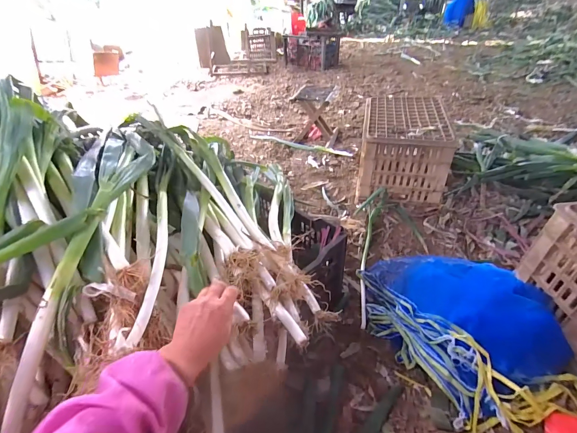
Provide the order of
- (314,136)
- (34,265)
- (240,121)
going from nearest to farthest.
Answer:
(34,265) → (314,136) → (240,121)

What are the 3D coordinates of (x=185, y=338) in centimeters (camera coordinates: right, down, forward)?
(-13.9, 16.4, 42.0)

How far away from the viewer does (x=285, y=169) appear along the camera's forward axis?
5.104ft

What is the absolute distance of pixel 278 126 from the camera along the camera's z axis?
6.621 ft

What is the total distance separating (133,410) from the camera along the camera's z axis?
0.30 metres

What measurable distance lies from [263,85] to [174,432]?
2675 millimetres

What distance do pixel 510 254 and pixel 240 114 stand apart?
5.857 feet

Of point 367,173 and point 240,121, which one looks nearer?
point 367,173

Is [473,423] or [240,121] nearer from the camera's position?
[473,423]

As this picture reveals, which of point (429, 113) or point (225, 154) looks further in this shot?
point (429, 113)

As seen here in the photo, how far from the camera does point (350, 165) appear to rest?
1563 millimetres

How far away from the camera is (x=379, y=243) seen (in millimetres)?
1127

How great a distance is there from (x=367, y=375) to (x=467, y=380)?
218 mm

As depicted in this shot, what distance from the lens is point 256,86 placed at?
2644mm

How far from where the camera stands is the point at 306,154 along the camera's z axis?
169.8 cm

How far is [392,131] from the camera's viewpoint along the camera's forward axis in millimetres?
1183

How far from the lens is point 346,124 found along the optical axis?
193.7cm

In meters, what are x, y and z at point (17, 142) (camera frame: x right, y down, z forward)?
(-0.468, -0.127, 0.539)

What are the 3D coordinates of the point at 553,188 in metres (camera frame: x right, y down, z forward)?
(1.157, -0.122, 1.365)

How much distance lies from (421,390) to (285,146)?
1319mm

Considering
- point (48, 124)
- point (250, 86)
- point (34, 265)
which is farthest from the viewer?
point (250, 86)

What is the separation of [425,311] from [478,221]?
0.58m

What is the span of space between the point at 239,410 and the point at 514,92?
2775mm
